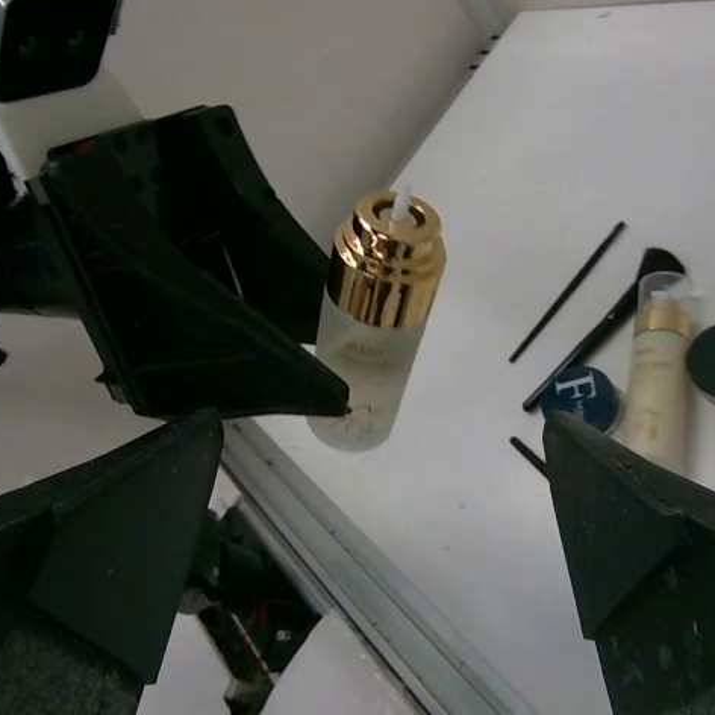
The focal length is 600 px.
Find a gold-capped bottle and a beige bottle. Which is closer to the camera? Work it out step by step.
Gold-capped bottle: at (387, 253), depth: about 17.4 cm
Beige bottle: at (656, 403), depth: about 44.2 cm
Comparison: 17.4 < 44.2
Answer: gold-capped bottle
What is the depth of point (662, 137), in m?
0.611
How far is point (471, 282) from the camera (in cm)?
66.4
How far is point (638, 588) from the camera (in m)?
0.090
